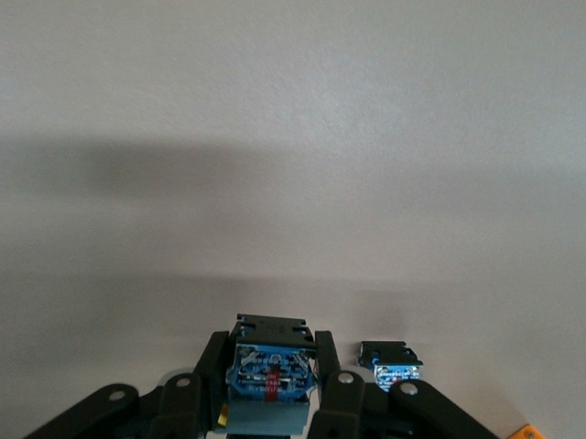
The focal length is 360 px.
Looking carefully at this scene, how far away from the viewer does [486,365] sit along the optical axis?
0.261 meters

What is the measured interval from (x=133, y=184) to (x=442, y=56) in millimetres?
192

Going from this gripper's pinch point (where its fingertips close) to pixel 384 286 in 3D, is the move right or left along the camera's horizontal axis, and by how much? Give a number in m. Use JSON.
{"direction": "right", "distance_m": 0.069}

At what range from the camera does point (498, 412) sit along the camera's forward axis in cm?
27.3

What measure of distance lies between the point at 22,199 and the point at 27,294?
0.055 m

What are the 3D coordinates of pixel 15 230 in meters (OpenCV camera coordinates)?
(-0.155, 0.006, 0.194)

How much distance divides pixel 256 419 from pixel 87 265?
0.442 ft

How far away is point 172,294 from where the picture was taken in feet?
0.706

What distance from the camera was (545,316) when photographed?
0.257m

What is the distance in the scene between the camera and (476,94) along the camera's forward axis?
21.2 cm

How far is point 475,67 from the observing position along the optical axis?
20.8cm

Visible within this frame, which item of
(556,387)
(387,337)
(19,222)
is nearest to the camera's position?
(19,222)

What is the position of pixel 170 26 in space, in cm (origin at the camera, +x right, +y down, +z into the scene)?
(-6.5, -10.1, 18.2)

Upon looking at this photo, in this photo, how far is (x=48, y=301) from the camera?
0.205 m

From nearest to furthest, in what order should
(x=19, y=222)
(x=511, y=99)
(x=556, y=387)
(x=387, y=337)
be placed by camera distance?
(x=19, y=222)
(x=511, y=99)
(x=387, y=337)
(x=556, y=387)

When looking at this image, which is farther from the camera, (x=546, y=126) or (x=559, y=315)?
(x=559, y=315)

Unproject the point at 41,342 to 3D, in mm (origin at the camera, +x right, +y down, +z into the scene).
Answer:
(-152, 73, 210)

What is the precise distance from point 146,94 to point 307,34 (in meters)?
0.092

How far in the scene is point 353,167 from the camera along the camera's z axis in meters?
0.213

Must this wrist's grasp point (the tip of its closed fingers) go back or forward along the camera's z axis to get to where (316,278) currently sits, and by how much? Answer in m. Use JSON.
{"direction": "forward", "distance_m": 0.062}

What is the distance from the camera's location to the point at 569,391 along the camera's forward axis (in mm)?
277

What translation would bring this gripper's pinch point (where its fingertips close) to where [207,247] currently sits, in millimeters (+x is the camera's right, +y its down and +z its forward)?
(-42, -44, 48)

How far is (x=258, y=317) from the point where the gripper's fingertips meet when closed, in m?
0.016

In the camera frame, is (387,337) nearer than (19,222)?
No

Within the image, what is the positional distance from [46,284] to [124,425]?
0.140 metres

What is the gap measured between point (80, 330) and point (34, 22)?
0.169 meters
